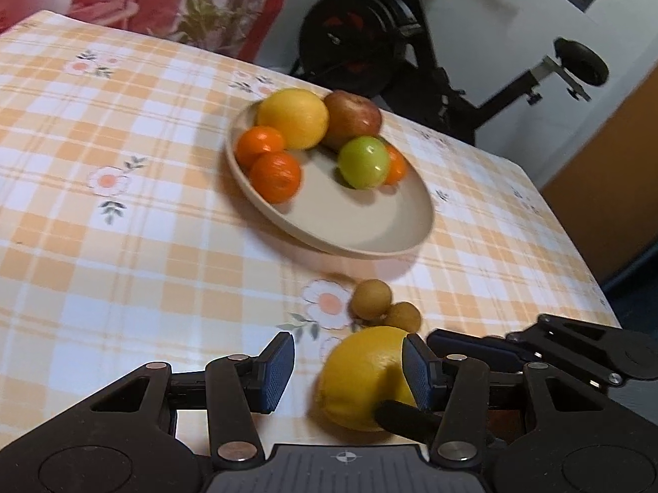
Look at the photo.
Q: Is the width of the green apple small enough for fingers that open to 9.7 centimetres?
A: yes
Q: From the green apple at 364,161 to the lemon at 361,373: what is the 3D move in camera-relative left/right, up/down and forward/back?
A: 0.8 centimetres left; 13.5 centimetres down; 14.1 centimetres back
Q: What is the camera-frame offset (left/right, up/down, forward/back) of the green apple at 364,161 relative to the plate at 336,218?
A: 2.3 centimetres right; 4.9 centimetres up; 0.9 centimetres forward
